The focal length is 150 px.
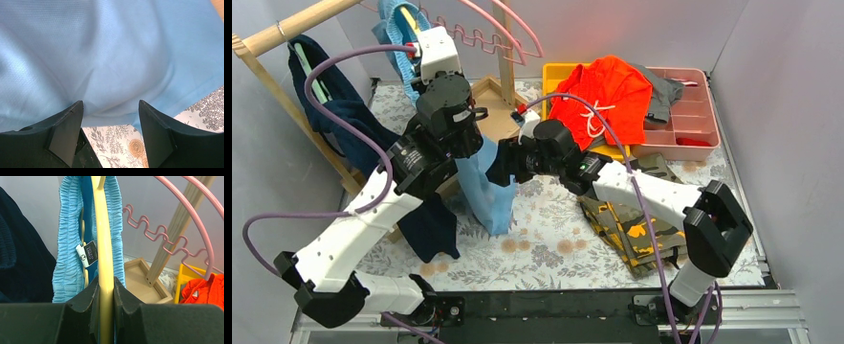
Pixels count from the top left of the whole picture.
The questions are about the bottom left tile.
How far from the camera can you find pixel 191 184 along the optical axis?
0.329 m

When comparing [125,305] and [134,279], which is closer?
[125,305]

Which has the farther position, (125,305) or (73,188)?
(73,188)

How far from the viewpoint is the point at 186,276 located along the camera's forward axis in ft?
2.271

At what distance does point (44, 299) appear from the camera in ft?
1.384

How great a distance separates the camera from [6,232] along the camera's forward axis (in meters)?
0.244

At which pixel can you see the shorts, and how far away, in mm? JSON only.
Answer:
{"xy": [69, 245], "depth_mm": 172}

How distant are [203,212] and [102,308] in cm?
56.9

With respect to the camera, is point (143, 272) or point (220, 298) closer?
point (220, 298)

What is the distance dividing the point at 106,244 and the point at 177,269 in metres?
0.696

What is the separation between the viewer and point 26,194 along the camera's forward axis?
490 mm

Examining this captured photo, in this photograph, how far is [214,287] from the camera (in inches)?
22.50

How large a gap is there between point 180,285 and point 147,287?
0.133 m

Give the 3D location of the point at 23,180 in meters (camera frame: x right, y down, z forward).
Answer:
(-0.291, -0.262, 0.467)

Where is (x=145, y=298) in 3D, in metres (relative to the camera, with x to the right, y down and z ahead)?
(0.143, 0.163, 0.613)

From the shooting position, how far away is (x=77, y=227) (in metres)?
0.180

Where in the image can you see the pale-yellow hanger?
(103, 238)

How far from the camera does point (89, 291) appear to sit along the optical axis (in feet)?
0.319

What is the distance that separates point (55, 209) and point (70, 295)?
60.6 cm
